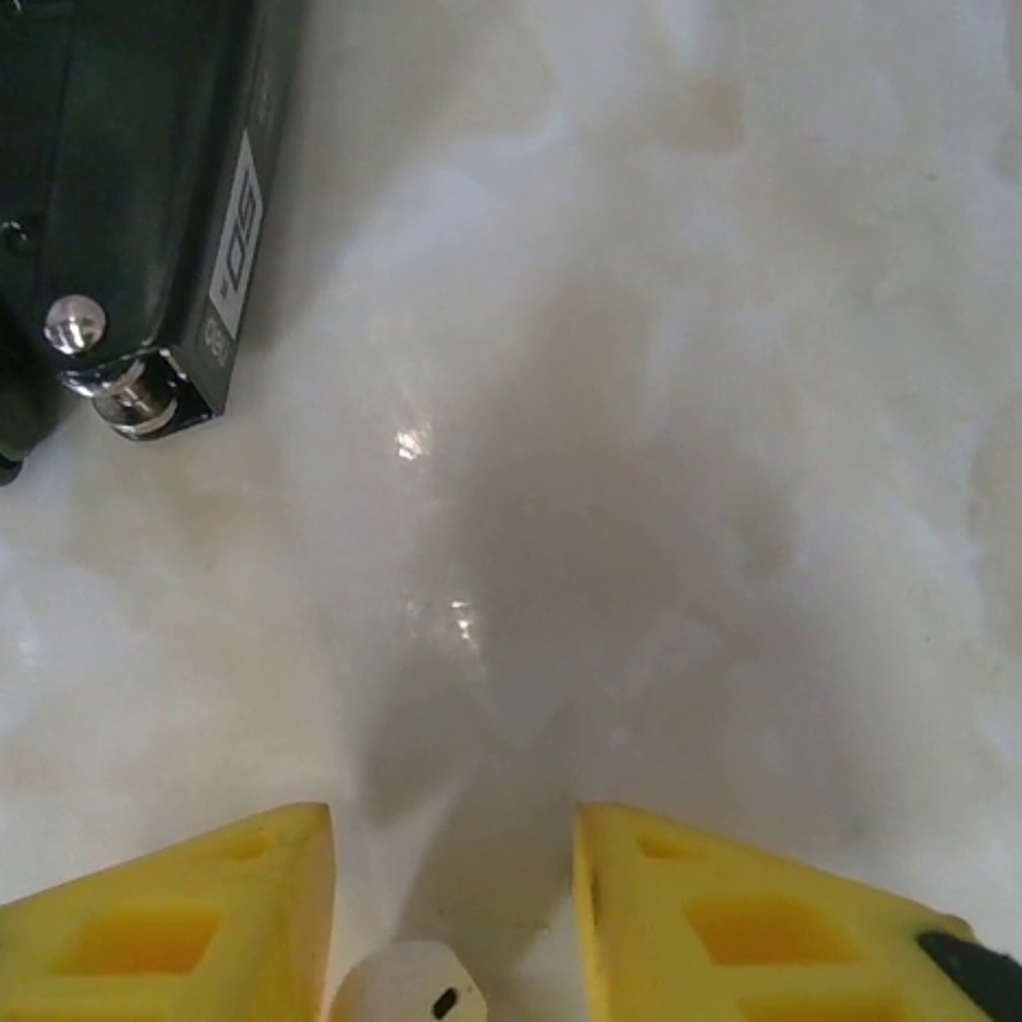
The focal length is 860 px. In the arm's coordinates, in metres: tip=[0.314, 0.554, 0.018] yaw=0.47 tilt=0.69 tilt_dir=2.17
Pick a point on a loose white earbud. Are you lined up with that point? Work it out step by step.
Loose white earbud: at (398, 999)
Going straight down, the gripper lands at: (456, 843)
Error right in the image ≈ -0.005 m
Error up in the image ≈ -0.014 m
Image right, in the arm's axes = (cos(yaw), sin(yaw)) = (cos(0.47), sin(0.47)) = (0.892, 0.453)
Image up, in the arm's axes = (-sin(yaw), cos(yaw)) = (-0.453, 0.892)
Move = error right × image right + error up × image up = -0.005 × (0.892, 0.453) + (-0.014) × (-0.453, 0.892) = (0.002, -0.015) m
Target = tip + move = (0.314, 0.554) + (0.002, -0.015) = (0.316, 0.539) m
Distance to move = √(0.002² + (-0.015)²) = 0.015 m
Lined up (within 0.02 m)? 0.015 < 0.02, so yes
